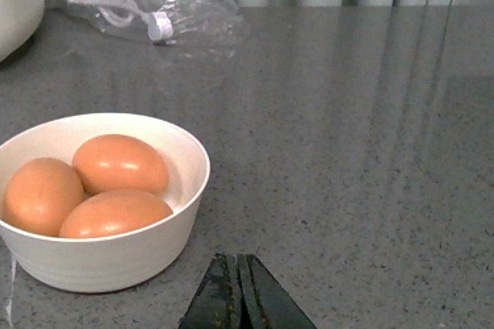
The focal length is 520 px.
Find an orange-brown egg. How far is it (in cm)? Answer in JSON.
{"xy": [113, 161], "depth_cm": 28.8}
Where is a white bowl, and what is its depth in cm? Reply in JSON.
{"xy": [107, 263], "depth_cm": 23.2}
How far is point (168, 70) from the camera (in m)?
0.506
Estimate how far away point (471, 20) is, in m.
0.631
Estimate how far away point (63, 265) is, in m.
0.232
